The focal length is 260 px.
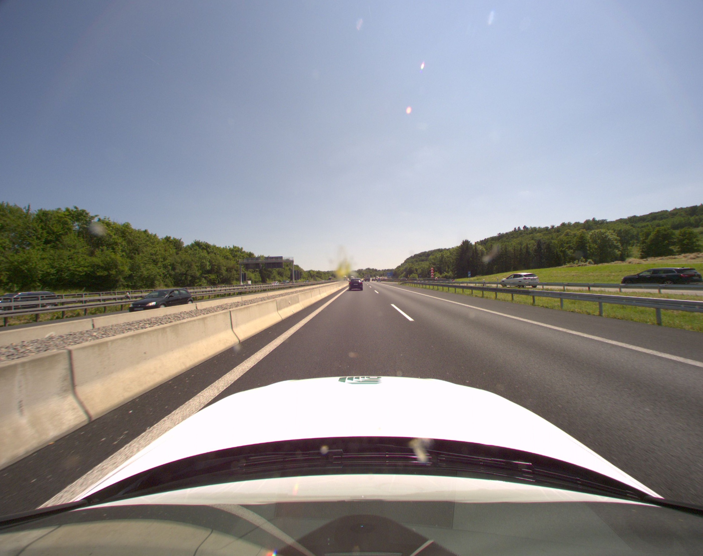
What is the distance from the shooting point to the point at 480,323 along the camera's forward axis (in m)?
8.37

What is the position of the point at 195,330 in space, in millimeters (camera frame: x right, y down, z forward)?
(-3086, 1020, 5048)

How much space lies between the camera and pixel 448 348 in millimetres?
5662

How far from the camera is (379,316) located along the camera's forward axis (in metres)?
10.4

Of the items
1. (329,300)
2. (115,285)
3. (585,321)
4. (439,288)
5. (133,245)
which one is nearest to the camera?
(585,321)

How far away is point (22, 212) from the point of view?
1428 inches

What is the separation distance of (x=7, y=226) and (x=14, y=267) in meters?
7.29

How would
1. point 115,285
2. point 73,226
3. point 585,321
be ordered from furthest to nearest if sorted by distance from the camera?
point 115,285 > point 73,226 > point 585,321

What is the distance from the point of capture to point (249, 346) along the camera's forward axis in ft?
19.9

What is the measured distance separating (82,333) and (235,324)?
270 centimetres

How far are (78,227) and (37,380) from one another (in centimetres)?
5640

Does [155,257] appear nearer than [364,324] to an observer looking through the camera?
No

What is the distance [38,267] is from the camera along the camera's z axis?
31.9m

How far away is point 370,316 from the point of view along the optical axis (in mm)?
10316

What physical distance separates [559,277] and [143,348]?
192 feet

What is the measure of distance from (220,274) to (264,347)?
76.2m

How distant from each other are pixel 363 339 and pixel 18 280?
46663 mm

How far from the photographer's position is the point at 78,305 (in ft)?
56.2

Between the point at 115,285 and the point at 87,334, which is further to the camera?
the point at 115,285

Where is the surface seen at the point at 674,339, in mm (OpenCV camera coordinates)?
(7374, 1434, 6101)

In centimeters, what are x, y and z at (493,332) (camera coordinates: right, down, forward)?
(371, 149, 711)

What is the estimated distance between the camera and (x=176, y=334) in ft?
14.9

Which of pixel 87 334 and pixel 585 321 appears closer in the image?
pixel 87 334
